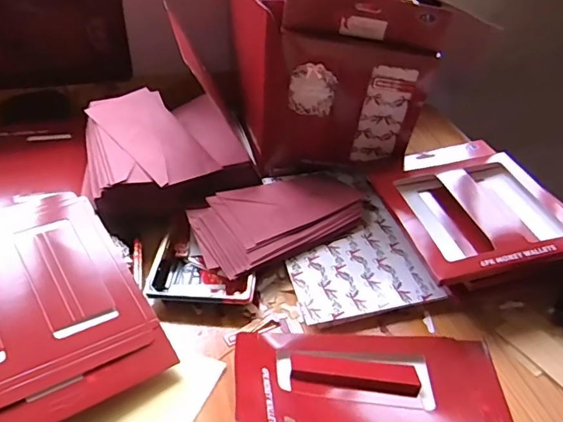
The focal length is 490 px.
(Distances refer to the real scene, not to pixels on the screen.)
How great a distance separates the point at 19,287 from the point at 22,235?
0.07 m

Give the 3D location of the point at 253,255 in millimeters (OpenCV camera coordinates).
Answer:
(-31, 50, 551)

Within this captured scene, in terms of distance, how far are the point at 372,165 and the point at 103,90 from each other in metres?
0.46

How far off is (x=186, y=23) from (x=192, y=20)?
0.035ft

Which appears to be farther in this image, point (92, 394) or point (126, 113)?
point (126, 113)

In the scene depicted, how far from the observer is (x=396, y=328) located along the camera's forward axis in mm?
518

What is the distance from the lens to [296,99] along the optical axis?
630 mm

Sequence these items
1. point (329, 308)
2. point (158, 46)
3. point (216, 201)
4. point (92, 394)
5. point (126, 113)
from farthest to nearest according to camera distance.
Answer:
point (158, 46) > point (126, 113) > point (216, 201) > point (329, 308) > point (92, 394)

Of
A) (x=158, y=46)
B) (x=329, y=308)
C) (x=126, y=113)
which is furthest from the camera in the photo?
(x=158, y=46)

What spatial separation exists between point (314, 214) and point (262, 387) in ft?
0.84

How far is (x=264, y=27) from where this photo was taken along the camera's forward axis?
23.29 inches

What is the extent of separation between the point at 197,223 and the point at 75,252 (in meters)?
0.13

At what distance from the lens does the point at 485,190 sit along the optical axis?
615 mm

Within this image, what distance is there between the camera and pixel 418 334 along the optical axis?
513 millimetres

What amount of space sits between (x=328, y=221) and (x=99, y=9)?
19.50 inches

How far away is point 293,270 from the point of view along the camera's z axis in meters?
0.56

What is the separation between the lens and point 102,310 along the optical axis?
1.599 feet

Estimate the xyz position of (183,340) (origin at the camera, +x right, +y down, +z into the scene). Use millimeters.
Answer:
(-98, 130, 501)

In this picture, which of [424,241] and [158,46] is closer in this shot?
[424,241]

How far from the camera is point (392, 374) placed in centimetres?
46.5

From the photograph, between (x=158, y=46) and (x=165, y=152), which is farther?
(x=158, y=46)

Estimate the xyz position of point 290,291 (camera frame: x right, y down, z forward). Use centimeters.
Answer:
(1.0, 8.9, 54.5)

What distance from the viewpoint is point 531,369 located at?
1.575 ft
